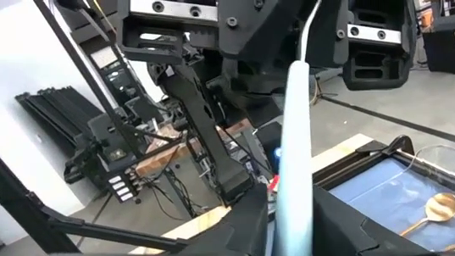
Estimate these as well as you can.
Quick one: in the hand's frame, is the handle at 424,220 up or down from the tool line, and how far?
Down 0.216 metres.
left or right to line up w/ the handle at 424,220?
right
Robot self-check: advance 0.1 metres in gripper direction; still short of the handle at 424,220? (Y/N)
Y.
